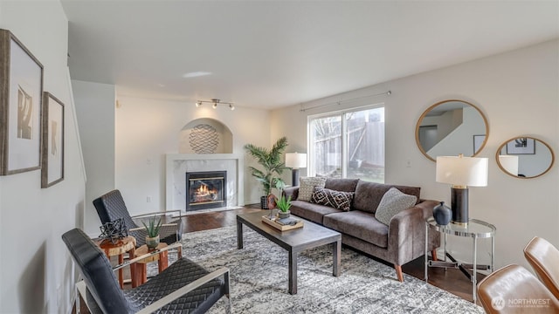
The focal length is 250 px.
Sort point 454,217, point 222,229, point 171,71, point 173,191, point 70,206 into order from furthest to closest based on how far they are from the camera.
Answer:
point 173,191 > point 222,229 > point 171,71 > point 454,217 > point 70,206

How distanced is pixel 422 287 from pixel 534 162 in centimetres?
164

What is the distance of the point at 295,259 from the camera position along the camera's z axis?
2.29 m

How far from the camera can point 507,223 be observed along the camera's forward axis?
260cm

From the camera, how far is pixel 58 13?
1746mm

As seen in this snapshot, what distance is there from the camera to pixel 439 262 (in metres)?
2.65

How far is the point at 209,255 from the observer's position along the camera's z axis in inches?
122

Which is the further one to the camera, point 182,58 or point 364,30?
point 182,58

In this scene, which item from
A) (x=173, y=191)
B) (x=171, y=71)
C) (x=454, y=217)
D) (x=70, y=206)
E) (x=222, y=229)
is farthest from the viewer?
(x=173, y=191)

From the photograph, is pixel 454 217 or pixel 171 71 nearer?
pixel 454 217

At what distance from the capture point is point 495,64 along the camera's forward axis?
265 centimetres

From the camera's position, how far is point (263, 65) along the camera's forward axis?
305cm

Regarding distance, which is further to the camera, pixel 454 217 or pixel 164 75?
pixel 164 75

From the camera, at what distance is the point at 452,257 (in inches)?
116

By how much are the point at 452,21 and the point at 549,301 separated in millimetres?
1958

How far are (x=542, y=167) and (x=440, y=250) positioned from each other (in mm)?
1434

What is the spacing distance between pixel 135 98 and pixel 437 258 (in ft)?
18.4

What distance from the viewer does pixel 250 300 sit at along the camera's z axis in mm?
2162

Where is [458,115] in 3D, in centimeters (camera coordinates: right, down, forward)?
(216, -50, 296)

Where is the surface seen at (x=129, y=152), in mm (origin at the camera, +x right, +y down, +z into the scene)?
(-2898, -93, 4766)

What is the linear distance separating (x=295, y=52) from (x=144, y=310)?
8.23 feet

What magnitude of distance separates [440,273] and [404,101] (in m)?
2.23

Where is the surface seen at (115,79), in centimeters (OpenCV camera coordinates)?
(-239, -113, 360)
